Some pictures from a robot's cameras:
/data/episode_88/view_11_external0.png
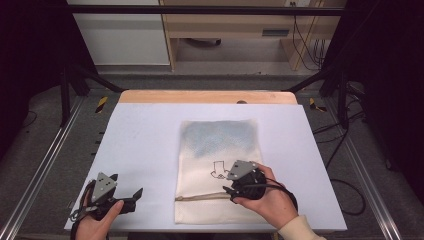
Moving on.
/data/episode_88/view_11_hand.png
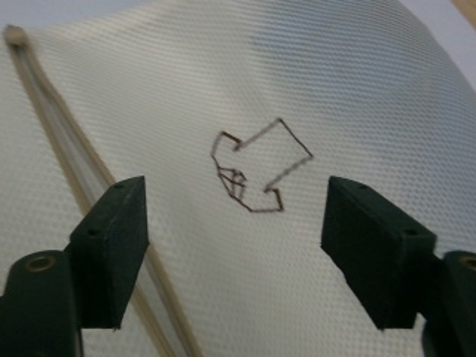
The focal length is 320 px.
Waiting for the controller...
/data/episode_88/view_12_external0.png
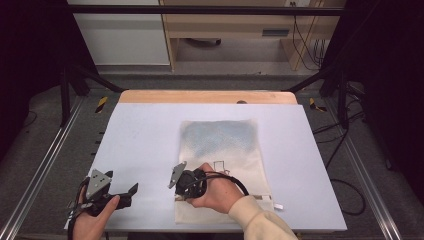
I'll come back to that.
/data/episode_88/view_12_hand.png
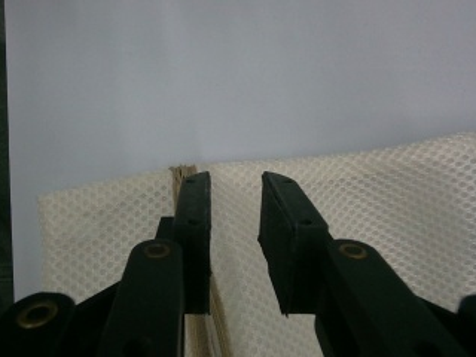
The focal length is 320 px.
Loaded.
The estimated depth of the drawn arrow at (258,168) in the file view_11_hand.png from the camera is 0.206m.
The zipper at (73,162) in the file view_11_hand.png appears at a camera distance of 0.169m.
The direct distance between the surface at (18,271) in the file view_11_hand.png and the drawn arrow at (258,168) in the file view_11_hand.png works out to 0.159m.
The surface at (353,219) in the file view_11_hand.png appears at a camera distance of 0.089m.
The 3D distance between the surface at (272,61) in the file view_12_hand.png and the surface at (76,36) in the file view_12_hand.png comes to 0.106m.
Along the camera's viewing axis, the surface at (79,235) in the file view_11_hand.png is 0.065m out.
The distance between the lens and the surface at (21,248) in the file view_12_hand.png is 0.137m.
